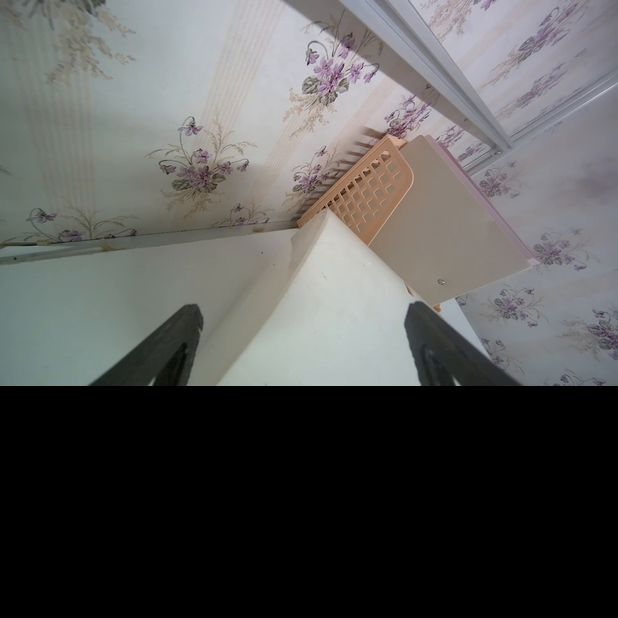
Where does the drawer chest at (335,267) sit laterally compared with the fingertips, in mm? Right 26mm.
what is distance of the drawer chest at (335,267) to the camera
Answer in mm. About 192mm.
